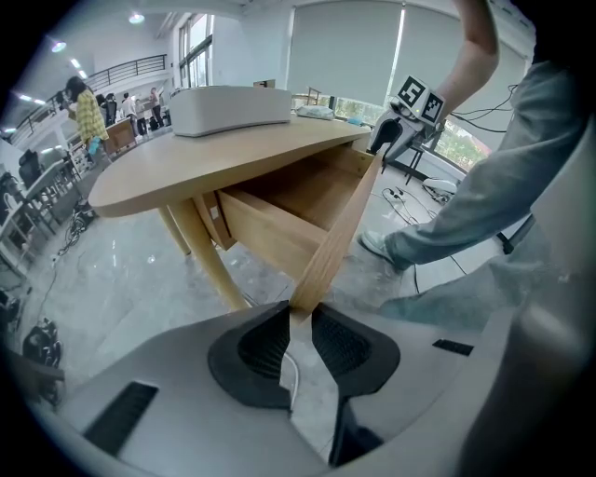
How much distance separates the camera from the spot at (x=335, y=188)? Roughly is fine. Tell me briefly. I'd say 28 centimetres.
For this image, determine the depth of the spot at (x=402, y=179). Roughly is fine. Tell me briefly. Roughly 141 centimetres from the viewpoint.
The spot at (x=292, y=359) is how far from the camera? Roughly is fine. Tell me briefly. Its depth is about 34 centimetres.
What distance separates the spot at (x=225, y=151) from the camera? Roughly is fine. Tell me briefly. Roughly 13 centimetres.
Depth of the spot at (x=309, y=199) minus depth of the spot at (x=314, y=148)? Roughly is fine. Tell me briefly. 6 centimetres more distance.
